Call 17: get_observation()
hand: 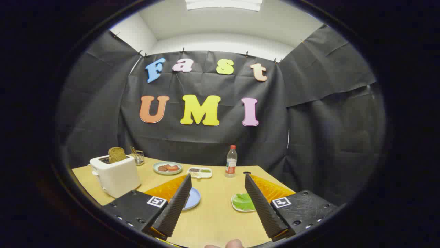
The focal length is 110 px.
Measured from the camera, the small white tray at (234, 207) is 288 mm away.
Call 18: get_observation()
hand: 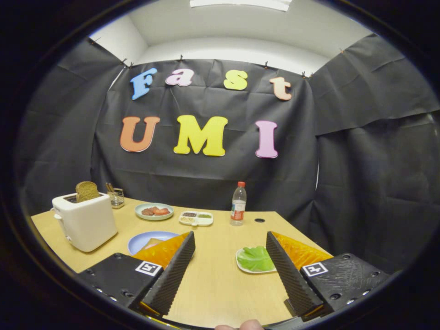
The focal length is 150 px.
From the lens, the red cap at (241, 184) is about 651 mm away.
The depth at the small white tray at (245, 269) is 276 mm.
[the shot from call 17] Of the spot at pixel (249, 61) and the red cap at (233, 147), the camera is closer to the red cap at (233, 147).
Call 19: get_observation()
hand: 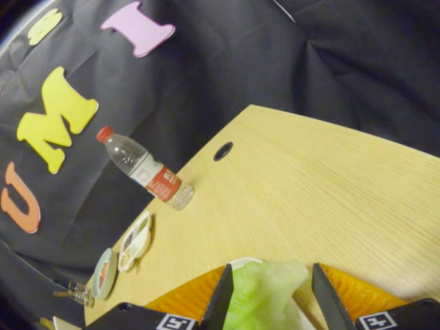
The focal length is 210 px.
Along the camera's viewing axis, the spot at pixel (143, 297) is 288 mm out.
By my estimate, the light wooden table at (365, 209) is 135 mm from the camera.
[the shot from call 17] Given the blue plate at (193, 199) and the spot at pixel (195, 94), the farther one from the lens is the spot at pixel (195, 94).
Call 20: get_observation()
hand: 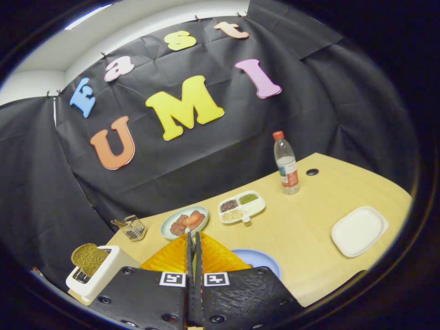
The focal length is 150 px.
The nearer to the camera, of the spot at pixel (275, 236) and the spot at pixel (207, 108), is the spot at pixel (275, 236).
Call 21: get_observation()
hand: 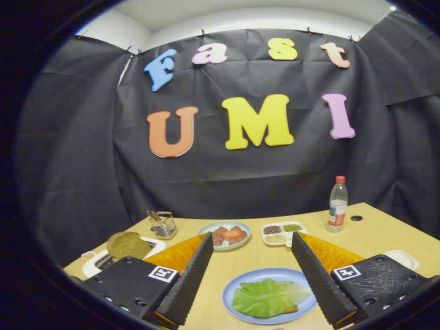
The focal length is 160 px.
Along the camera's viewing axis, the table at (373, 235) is 296 mm out.
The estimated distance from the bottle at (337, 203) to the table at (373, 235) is 205 mm.
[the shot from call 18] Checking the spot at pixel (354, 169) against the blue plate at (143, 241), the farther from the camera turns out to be the spot at pixel (354, 169).
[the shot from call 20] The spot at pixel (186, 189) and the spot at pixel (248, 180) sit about 349 mm from each other.
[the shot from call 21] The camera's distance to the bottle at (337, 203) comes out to 412 mm.
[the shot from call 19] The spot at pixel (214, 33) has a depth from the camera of 637 mm.
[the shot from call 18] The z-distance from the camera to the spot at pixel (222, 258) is 341 mm.
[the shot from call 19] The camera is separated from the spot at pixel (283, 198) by 224 mm.
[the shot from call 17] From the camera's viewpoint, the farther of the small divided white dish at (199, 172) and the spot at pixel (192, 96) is the spot at pixel (192, 96).
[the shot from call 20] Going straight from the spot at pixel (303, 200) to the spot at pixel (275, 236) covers 175 mm.
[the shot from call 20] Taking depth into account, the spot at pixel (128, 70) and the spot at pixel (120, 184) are 863 mm apart.
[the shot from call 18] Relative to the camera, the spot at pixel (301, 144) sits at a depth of 1020 mm.
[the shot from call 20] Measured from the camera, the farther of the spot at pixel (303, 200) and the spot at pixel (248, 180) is the spot at pixel (248, 180).
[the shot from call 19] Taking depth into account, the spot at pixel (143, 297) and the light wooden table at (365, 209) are 381 mm apart.
